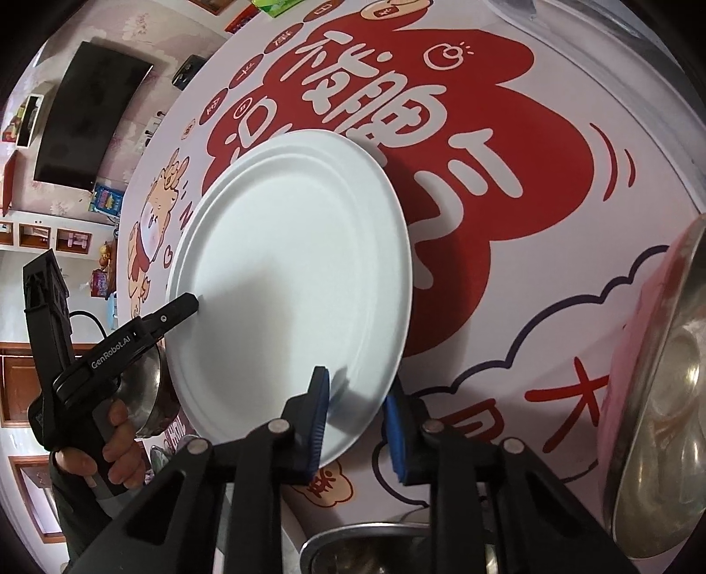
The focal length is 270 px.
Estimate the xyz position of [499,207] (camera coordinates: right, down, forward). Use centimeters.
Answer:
(6.7, -4.5, 10.7)

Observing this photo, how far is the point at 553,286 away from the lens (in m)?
0.095

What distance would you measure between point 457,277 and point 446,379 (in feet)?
0.155

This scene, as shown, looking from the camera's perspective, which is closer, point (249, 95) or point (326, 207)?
point (326, 207)

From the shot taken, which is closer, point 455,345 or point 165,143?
point 455,345

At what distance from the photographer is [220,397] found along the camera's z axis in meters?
0.167

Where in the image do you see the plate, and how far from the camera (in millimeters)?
(291,264), 153 millimeters

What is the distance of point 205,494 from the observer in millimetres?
49

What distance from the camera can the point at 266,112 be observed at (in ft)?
0.641

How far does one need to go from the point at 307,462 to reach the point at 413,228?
4.36 inches

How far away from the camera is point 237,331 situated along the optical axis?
0.172 m

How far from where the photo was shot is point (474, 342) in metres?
0.112

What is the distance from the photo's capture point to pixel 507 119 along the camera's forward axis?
10.2 centimetres

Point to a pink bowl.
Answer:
[662, 375]

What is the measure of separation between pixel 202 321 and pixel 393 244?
0.566 ft

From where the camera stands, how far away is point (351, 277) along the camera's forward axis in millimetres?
129

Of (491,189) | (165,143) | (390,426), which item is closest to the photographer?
(390,426)

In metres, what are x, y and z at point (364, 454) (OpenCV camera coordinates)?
(0.006, 0.084, 0.135)

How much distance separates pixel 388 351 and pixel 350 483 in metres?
0.100
